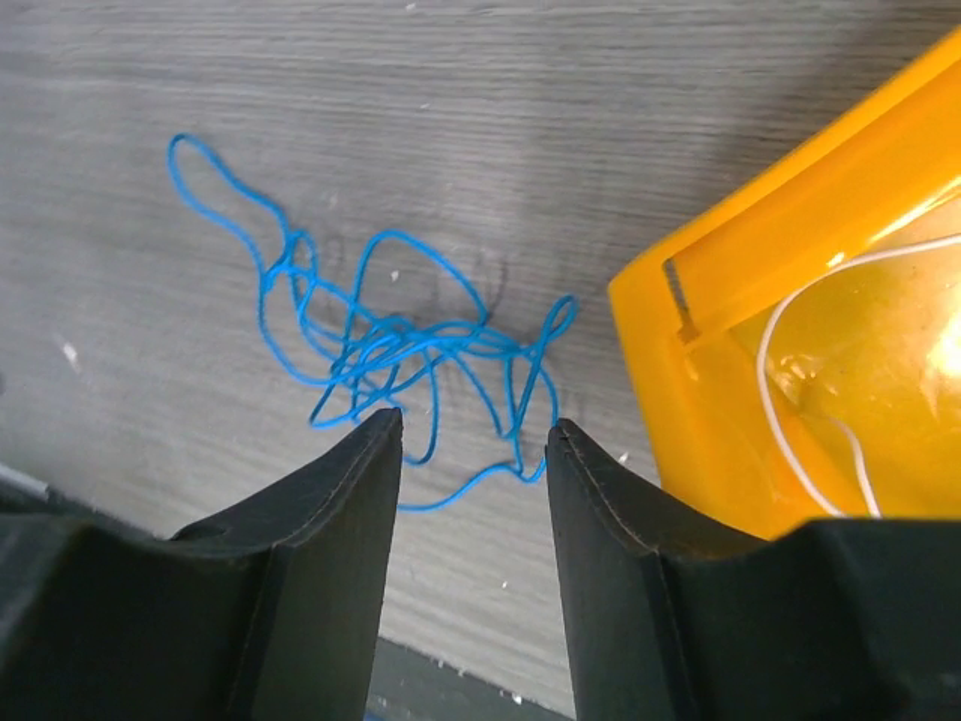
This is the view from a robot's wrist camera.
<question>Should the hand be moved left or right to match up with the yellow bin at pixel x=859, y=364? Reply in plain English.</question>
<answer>The yellow bin is positioned to the gripper's right.</answer>
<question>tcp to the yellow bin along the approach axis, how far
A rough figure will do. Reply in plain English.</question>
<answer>Projected onto the approach axis, the distance from the fingertips to the yellow bin comes to 0.01 metres.</answer>
